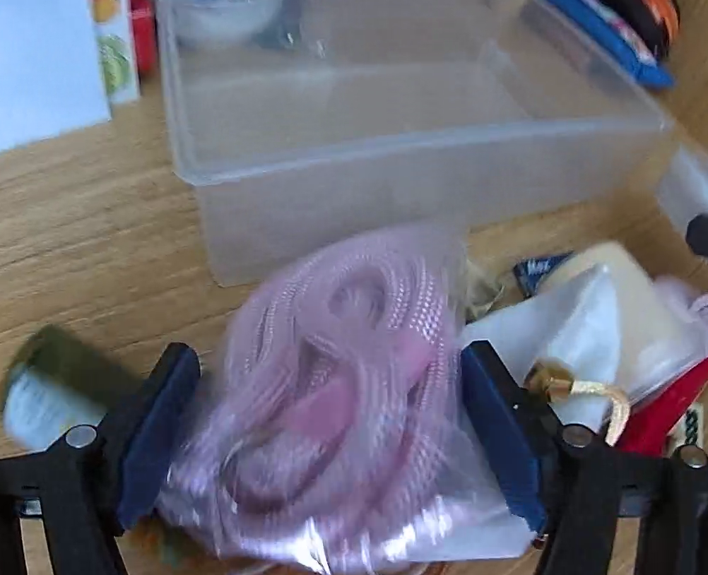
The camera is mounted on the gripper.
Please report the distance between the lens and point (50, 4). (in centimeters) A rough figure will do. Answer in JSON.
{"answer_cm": 14}
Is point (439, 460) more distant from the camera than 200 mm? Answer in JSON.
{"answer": false}
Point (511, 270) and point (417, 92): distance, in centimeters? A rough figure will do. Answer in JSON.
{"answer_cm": 15}
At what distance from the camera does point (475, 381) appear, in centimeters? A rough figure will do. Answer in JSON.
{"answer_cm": 10}
